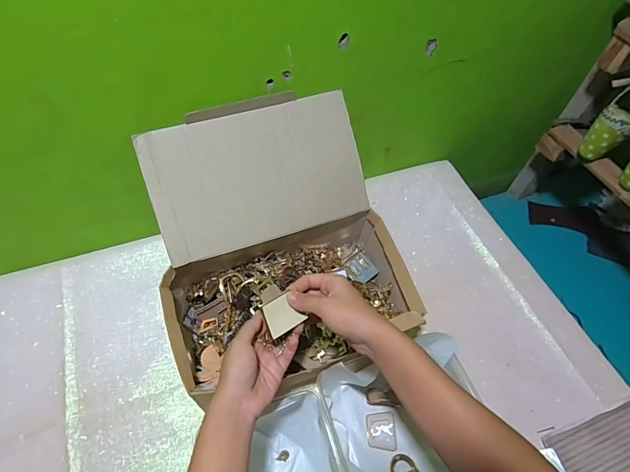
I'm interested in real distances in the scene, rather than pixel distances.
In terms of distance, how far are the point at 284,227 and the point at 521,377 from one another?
424mm

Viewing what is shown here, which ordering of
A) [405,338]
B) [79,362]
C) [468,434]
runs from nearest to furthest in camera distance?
1. [468,434]
2. [405,338]
3. [79,362]

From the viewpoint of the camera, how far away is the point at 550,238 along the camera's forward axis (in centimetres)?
91.1

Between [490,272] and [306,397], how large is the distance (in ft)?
1.313

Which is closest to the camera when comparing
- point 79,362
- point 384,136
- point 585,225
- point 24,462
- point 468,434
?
point 468,434

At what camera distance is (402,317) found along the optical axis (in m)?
0.528

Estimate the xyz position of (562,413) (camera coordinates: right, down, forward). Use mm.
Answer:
(351, 252, 554)

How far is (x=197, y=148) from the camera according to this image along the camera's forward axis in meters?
0.537

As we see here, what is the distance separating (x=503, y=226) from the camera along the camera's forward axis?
933 millimetres

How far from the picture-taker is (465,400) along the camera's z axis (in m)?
0.353

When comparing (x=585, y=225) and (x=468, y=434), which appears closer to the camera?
(x=468, y=434)

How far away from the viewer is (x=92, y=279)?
0.629 meters

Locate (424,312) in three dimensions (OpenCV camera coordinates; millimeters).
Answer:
(147, 104, 518)

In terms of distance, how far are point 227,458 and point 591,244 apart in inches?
37.29

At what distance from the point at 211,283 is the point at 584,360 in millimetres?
589

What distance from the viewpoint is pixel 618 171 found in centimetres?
68.1

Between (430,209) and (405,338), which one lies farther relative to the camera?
(430,209)

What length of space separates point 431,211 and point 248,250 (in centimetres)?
38.4

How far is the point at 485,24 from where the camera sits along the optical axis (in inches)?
23.55

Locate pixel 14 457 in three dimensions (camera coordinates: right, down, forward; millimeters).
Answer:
(-394, 290, 479)

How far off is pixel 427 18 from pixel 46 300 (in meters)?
0.732

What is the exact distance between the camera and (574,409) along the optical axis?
558mm
